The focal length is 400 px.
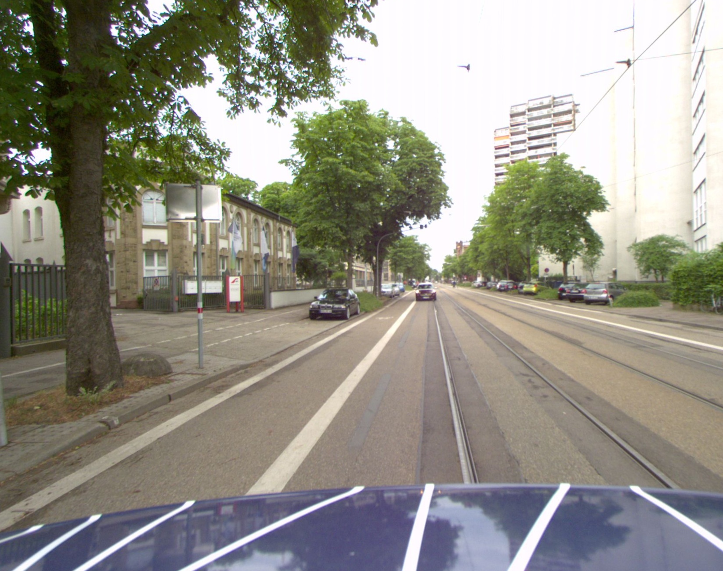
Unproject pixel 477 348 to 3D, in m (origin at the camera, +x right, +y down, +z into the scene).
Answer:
(2.94, 1.58, 9.59)

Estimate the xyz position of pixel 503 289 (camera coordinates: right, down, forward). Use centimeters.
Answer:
(1907, 59, 5060)

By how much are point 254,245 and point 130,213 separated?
2892 centimetres

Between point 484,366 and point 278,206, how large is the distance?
158ft

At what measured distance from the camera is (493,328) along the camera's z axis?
13.5m

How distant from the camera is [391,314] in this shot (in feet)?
68.1

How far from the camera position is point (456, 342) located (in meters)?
10.6

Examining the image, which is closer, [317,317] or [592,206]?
[317,317]

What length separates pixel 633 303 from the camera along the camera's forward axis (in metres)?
19.6

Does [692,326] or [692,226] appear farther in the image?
[692,226]

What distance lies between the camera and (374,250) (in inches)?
1384

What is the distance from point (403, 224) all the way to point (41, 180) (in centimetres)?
3265

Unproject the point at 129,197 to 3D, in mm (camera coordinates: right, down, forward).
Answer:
(-3340, -1309, 6654)

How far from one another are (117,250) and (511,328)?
22723mm

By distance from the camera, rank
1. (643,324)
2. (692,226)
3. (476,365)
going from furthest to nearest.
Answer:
(692,226) → (643,324) → (476,365)

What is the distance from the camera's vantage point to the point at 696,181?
25.6 meters

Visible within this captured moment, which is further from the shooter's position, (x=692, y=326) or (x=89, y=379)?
(x=692, y=326)

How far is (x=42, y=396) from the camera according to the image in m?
7.02

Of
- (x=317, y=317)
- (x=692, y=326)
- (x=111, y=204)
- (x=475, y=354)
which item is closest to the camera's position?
(x=111, y=204)

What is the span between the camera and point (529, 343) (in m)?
9.92

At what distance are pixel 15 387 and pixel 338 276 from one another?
3516cm

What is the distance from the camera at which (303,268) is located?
50803 mm

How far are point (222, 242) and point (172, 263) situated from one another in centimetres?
525
